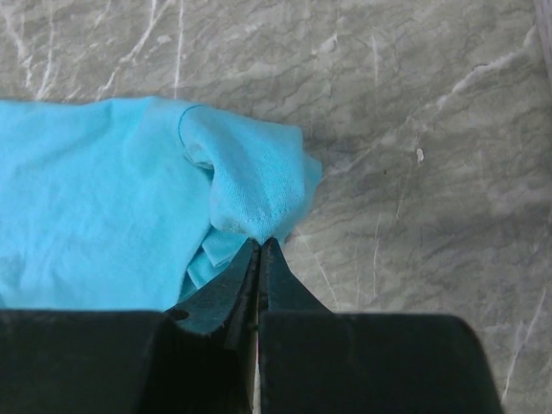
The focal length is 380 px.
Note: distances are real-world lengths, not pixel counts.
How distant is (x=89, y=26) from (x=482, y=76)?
249 millimetres

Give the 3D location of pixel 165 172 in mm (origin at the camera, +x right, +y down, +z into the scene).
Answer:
(-69, -21, 232)

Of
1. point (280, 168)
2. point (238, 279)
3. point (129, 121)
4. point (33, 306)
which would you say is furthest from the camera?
point (33, 306)

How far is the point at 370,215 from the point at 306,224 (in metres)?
0.04

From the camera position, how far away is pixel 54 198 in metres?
0.26

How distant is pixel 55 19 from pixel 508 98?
0.29 meters

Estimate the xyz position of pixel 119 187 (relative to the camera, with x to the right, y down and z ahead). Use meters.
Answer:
(-0.103, -0.013, 0.247)

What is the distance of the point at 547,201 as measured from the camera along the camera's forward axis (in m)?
0.20

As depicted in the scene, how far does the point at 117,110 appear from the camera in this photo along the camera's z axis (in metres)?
0.24

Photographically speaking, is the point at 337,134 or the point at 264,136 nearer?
the point at 264,136

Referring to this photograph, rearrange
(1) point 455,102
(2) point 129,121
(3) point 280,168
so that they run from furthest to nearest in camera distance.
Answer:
(2) point 129,121, (1) point 455,102, (3) point 280,168

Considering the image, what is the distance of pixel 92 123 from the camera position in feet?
0.80

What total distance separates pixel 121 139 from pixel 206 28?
89mm

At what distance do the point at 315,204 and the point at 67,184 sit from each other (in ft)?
0.56

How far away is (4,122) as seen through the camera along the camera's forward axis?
26.2cm

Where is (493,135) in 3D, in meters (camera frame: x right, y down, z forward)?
(0.119, -0.039, 0.204)

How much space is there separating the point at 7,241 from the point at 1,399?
0.30 meters

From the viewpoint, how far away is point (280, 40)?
0.22 m

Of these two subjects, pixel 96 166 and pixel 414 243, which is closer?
pixel 414 243

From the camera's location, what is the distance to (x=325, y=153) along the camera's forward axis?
8.81 inches

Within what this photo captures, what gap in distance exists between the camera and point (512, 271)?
20.8 cm

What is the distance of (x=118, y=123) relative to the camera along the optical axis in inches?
9.54

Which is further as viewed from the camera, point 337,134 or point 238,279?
point 337,134
